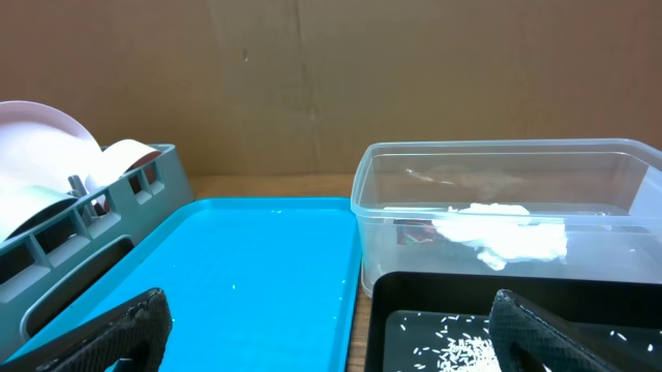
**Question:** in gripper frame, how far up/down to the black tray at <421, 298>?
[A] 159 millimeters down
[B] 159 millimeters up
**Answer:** [A]

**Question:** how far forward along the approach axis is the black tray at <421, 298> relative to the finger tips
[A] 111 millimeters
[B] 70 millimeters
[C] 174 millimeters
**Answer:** [C]

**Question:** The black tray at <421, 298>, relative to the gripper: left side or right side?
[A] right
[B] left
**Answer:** [A]

